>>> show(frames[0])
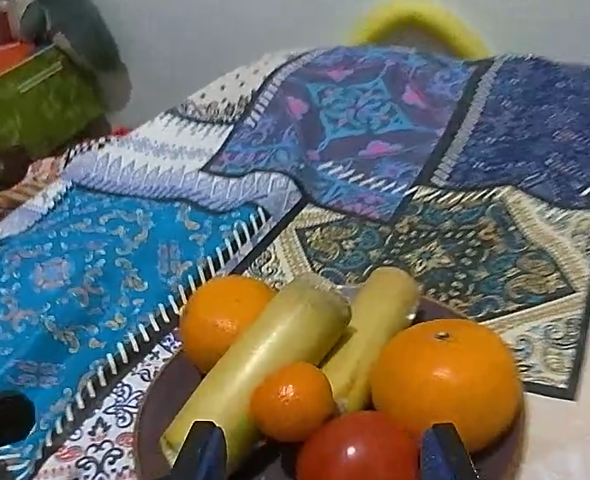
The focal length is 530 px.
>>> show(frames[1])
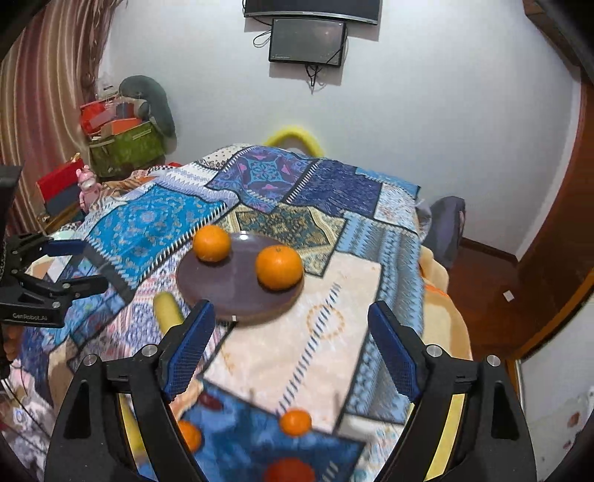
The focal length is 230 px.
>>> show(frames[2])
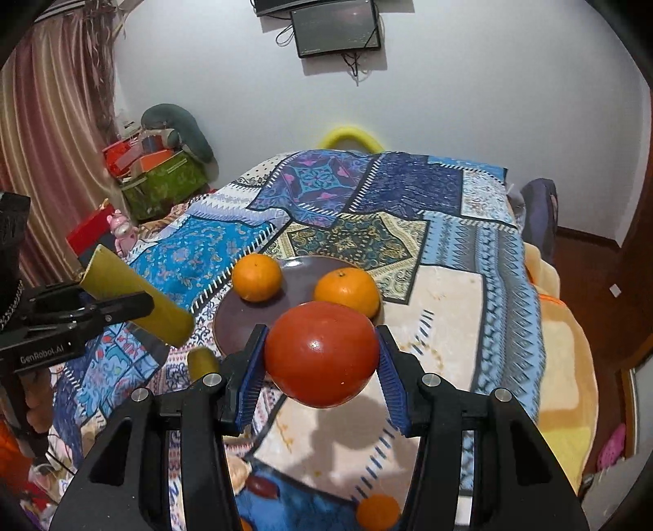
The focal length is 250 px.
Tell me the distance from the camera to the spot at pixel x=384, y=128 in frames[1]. Roughly 44 inches from the viewpoint.
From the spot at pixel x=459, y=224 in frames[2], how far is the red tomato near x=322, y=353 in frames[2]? About 15 inches.
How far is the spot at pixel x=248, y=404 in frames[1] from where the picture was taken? I'd estimate 8 inches.
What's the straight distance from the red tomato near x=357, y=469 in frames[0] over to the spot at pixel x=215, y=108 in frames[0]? The distance is about 17 inches.
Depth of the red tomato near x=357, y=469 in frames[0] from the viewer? Maybe 7 inches.
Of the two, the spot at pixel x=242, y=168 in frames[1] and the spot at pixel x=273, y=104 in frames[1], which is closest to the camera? It looks like the spot at pixel x=242, y=168 in frames[1] is nearer.
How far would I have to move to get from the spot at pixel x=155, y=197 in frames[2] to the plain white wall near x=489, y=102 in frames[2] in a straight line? ~73 inches
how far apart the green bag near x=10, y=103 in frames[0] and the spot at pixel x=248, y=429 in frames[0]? Just about 56 inches.
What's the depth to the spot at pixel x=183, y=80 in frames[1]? Somewhere near 44 inches.
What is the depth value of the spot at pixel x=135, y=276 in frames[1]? It's roughly 13 inches from the lens.
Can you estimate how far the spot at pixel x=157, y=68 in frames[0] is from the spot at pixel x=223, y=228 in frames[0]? Approximately 52 inches.
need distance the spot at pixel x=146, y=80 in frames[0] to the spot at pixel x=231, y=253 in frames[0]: The distance is about 54 inches.
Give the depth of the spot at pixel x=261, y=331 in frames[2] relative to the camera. Maybe 4 inches.
